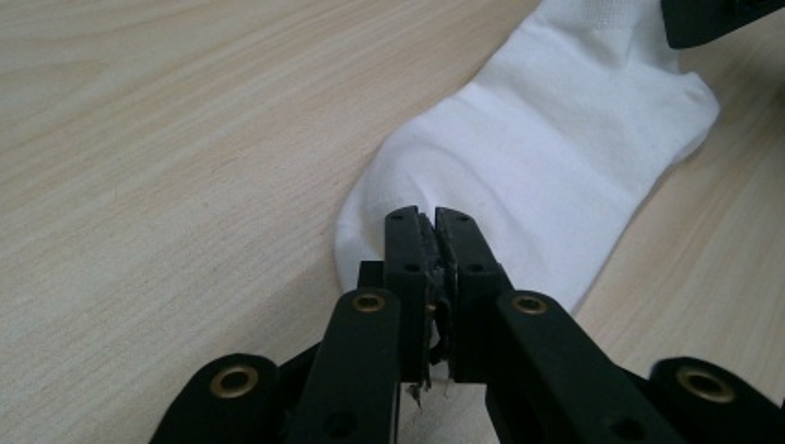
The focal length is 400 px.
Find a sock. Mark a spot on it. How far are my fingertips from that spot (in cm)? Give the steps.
Where the fingertips would meet: at (426, 248), depth ≈ 11.4 cm
Sock: at (541, 152), depth ≈ 15.0 cm
Ahead = object depth − fingertip depth = 15.0 − 11.4 = 3.6 cm
Right of the fingertips ≈ 4.6 cm
Down from the fingertips ≈ -3.3 cm
Straight-line distance = √(ahead² + right² + down²) = √(3.6² + 4.6² + (-3.3)²) = 6.7 cm
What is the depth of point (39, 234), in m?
0.110
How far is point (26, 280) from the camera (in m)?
0.104
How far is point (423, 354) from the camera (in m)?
0.077
